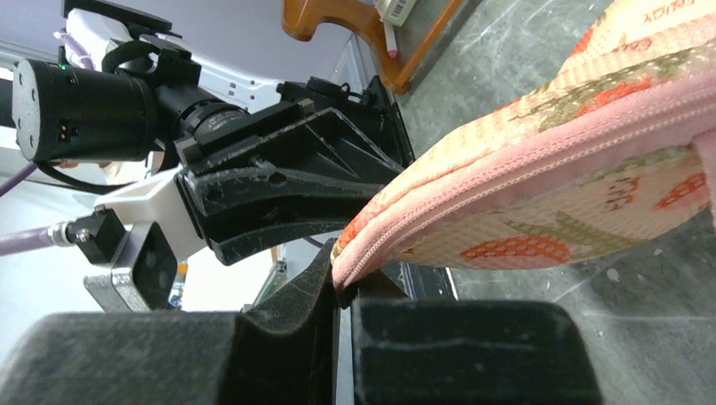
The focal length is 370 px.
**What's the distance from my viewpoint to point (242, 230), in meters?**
~0.212 m

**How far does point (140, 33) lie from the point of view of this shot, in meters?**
~0.441 m

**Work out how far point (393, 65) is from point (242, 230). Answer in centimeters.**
~36.8 cm

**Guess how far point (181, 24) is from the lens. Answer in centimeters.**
~66.0 cm

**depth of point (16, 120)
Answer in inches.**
~8.7 in

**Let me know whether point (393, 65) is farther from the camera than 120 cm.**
no

